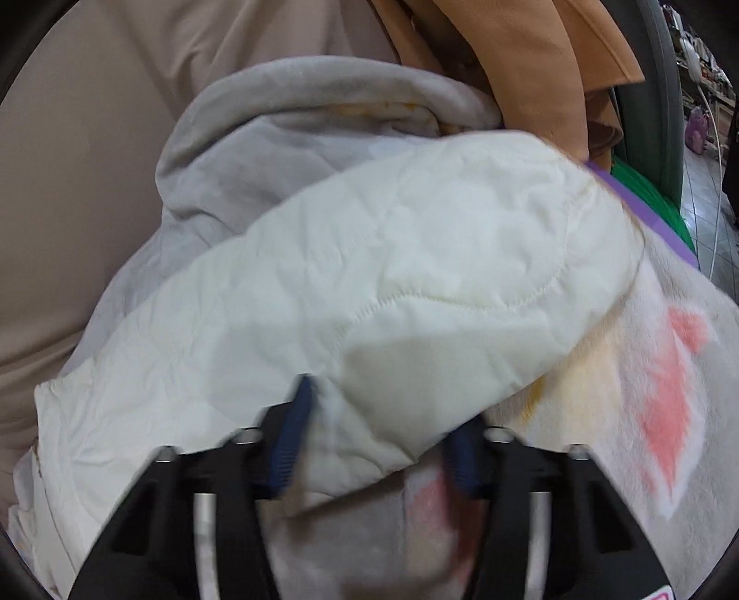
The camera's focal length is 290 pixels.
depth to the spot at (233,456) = 68 millimetres
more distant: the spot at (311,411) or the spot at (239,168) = the spot at (239,168)
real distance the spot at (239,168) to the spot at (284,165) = 37 millimetres
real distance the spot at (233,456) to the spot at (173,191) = 235 millimetres
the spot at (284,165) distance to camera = 170 millimetres
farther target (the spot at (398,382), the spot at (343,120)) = the spot at (343,120)
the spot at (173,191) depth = 190 millimetres
